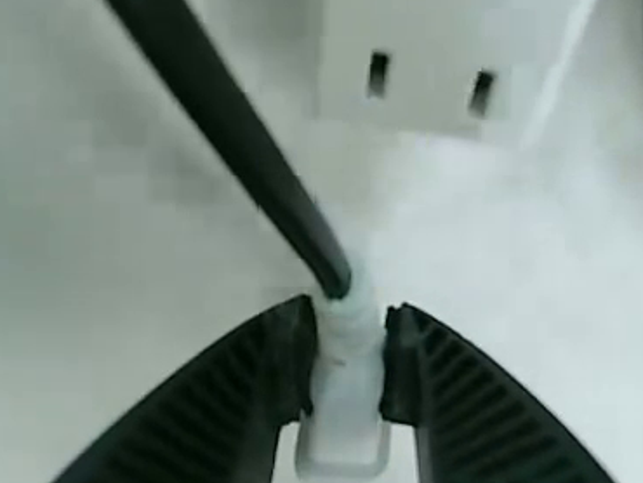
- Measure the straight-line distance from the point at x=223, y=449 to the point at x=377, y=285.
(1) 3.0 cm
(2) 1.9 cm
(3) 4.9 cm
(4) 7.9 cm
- (3)
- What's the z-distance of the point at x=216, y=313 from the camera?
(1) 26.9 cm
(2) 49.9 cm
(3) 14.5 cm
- (3)
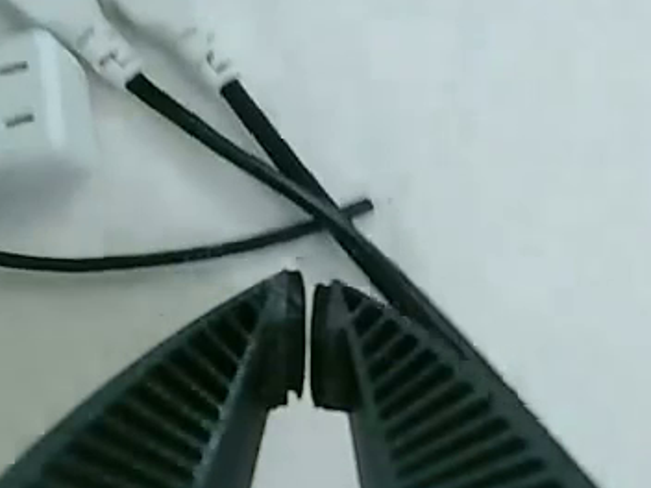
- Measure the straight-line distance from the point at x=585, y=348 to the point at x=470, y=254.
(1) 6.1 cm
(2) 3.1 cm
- (2)
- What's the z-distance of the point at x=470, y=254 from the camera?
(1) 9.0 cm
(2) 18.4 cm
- (2)
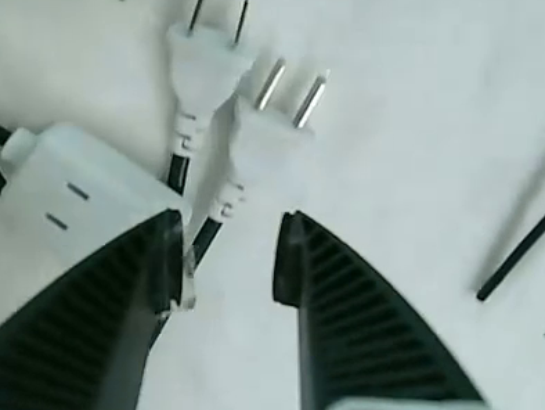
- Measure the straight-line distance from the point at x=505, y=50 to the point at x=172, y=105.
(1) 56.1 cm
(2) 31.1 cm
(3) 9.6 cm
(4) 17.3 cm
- (3)
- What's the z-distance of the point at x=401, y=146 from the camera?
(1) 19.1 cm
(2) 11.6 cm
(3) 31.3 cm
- (1)
